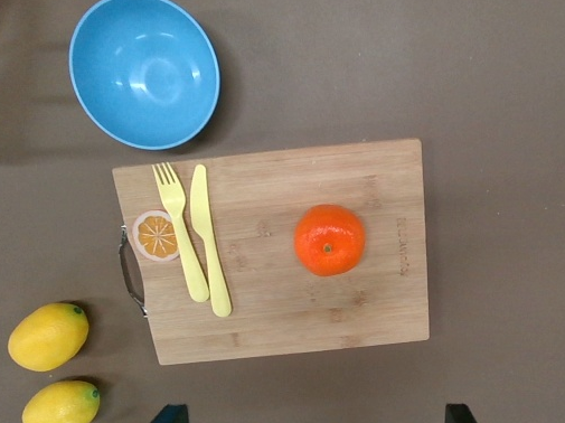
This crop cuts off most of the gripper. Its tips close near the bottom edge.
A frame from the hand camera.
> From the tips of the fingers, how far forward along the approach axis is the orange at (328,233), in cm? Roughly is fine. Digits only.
27
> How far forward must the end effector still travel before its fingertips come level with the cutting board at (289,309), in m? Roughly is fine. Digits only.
0.34
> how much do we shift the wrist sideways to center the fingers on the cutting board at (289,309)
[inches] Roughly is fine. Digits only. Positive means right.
-2
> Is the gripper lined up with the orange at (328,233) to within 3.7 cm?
No
